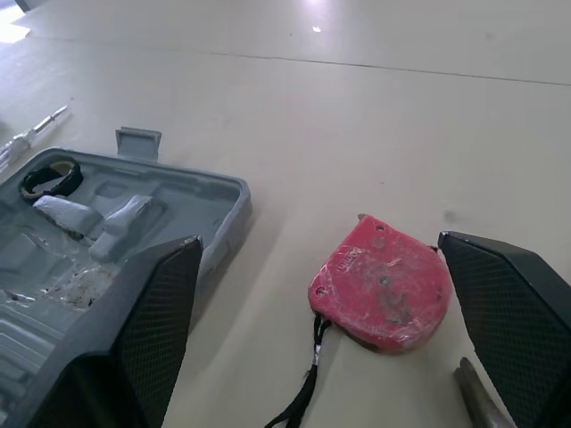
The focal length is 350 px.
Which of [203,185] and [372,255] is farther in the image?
[203,185]

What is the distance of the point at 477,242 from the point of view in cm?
8.5

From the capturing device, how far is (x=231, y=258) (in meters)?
0.192

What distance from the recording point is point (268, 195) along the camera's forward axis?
0.714ft

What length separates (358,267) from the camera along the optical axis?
0.162 m

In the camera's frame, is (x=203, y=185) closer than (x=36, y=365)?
No

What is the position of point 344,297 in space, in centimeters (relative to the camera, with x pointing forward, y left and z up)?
(15.4, -2.5, -3.7)

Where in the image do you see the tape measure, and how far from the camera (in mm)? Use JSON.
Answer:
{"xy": [384, 292], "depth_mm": 153}

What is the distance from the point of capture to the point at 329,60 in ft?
1.064

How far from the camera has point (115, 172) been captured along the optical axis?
0.258m

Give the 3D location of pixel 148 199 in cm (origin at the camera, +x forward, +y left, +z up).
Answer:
(21.9, 8.8, 0.9)

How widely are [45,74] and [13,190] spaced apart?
269 mm

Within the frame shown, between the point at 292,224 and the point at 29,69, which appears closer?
the point at 292,224

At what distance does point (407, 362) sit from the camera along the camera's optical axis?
0.454ft

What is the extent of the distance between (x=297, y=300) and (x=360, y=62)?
234 millimetres

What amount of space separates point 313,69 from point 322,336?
0.808ft

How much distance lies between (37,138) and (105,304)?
1.171 ft

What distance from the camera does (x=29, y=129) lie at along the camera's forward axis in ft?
1.106
